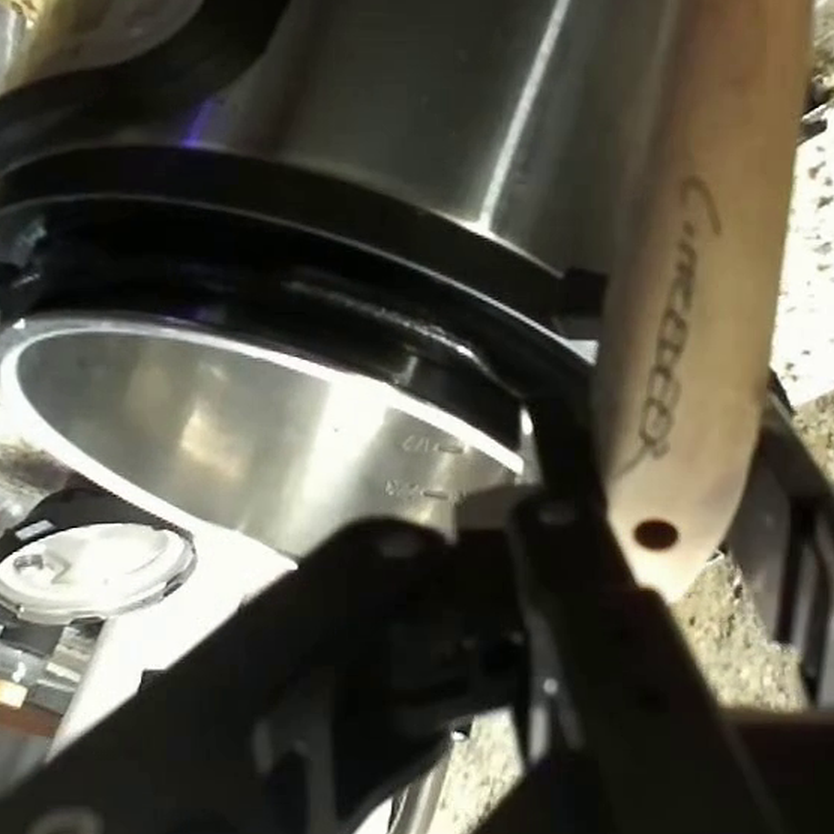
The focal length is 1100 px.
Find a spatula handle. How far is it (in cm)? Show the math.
Pixel: (719, 213)
Edge pixels: (641, 196), (786, 216)
Span in the image = sqrt((786 - 641)^2 + (216 - 196)^2) = 146 px
Actual span: about 2.0 cm
Distance = focal length * actual span / span in the image = 1100 * 2.0 / 146 = 15.1 cm
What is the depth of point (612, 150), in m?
0.285
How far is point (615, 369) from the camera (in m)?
0.149
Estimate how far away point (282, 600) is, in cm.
11.0
